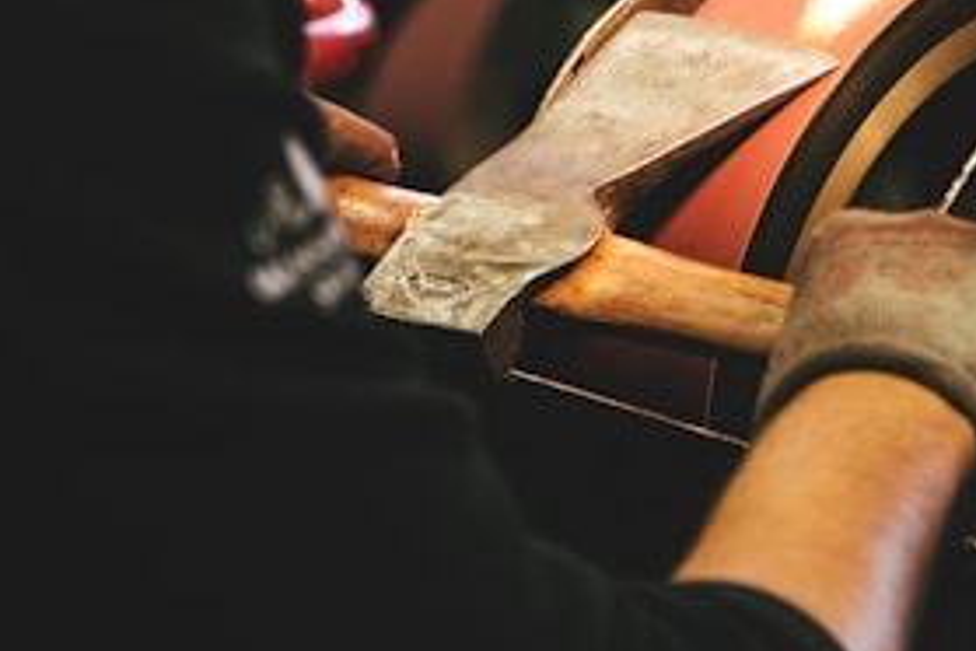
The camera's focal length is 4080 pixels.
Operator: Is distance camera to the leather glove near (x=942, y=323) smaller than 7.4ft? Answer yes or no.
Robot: Yes.
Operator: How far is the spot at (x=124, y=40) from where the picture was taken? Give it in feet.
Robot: 4.1ft.
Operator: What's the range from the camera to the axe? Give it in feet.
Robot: 5.5ft.
